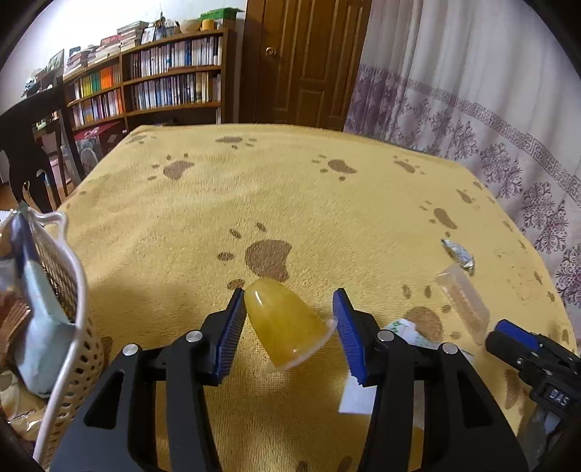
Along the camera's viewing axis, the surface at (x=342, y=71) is 1.230 m out.
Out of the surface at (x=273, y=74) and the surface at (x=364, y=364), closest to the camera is the surface at (x=364, y=364).
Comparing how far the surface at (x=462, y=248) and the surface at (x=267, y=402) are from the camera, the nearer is the surface at (x=267, y=402).
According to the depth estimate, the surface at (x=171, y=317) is 0.131 m from the camera.
